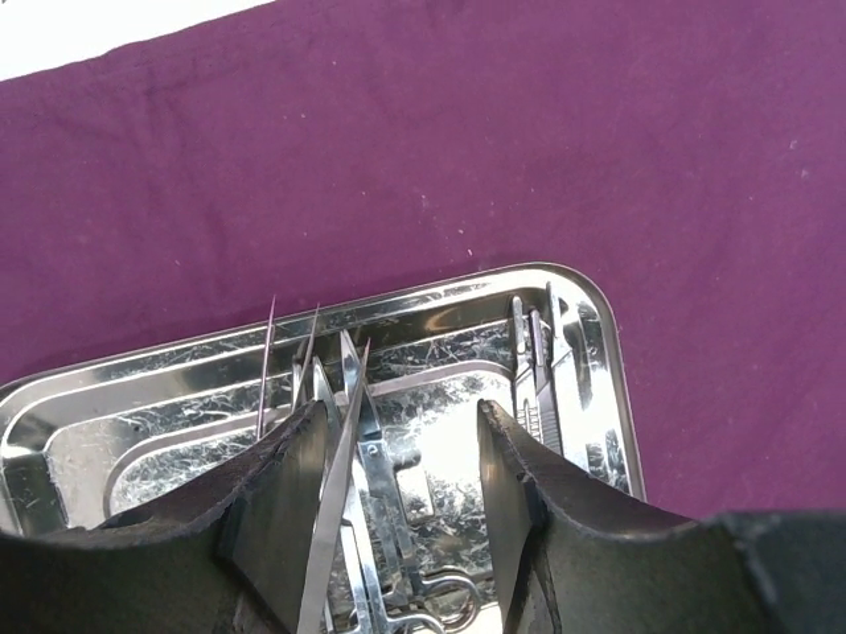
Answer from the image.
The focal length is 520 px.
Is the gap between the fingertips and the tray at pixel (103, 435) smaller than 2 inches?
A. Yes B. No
B
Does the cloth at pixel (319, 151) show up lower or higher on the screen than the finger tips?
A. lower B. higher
B
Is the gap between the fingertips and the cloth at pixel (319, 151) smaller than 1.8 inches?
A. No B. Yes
A
